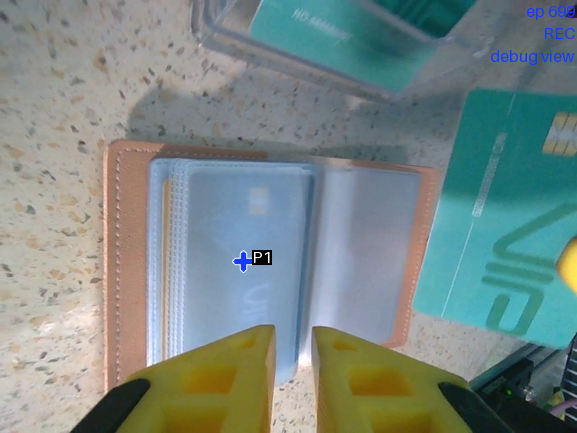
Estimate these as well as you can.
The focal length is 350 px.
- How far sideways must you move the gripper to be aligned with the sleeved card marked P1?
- left: 1.8 centimeters
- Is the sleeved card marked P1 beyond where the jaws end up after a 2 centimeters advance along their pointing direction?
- yes
